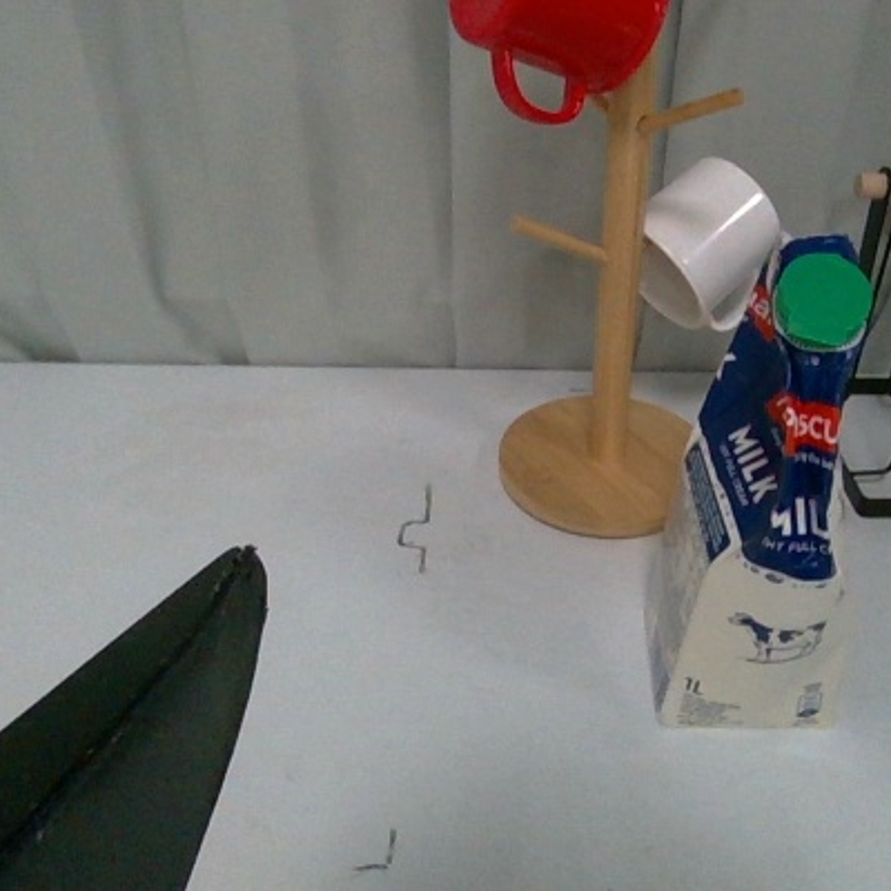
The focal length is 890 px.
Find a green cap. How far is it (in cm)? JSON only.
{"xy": [825, 290], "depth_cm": 28.9}
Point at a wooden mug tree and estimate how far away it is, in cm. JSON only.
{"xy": [586, 462], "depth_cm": 51.7}
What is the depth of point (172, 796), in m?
0.080
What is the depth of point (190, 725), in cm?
8.2
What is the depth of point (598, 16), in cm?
35.4
